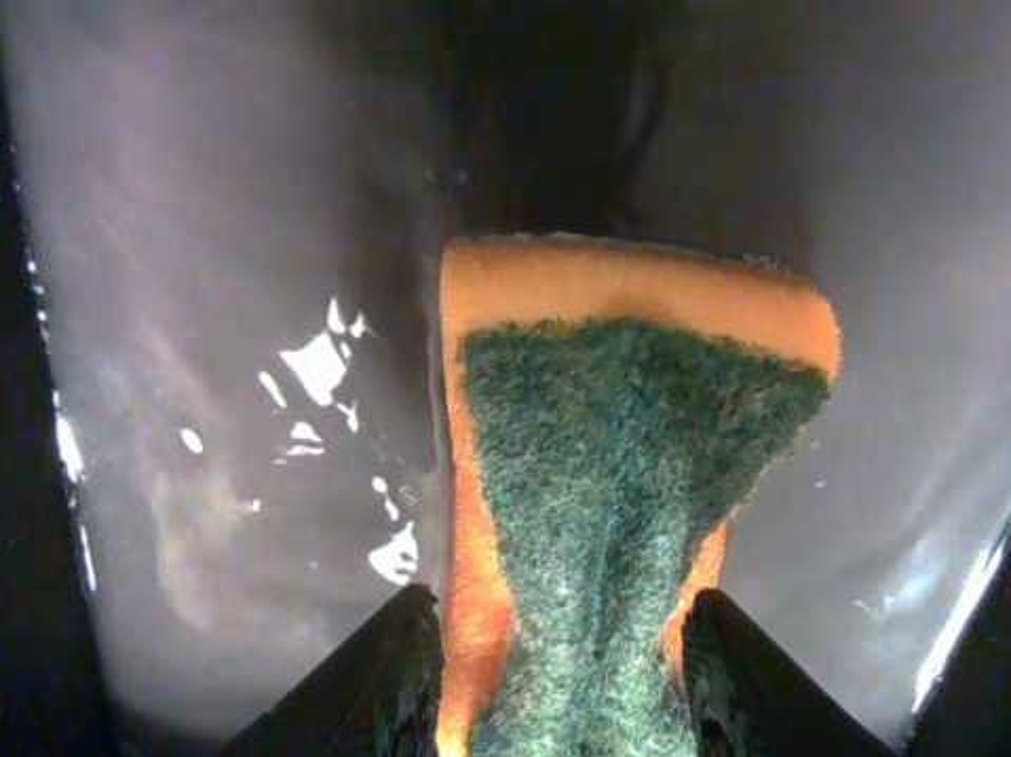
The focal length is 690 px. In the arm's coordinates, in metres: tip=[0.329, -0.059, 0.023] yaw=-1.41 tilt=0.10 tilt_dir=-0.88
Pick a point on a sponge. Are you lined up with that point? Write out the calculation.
Sponge: pixel (644, 359)
Spot straight below the gripper: (556, 623)
Error right in the picture ≈ 0.008 m
Error up in the picture ≈ 0.042 m
Picture right, in the arm's axes = (cos(yaw), sin(yaw)) = (cos(-1.41), sin(-1.41)) = (0.160, -0.987)
Picture up, in the arm's axes = (-sin(yaw), cos(yaw)) = (0.987, 0.160)
Move = error right × picture right + error up × picture up = 0.008 × (0.160, -0.987) + 0.042 × (0.987, 0.160) = (0.043, -0.001) m
New position = tip + move = (0.329, -0.059) + (0.043, -0.001) = (0.372, -0.060) m
Length of the move = √(0.043² + (-0.001)²) = 0.043 m
Lined up (within 0.02 m)? 0.043 ≥ 0.02, so no
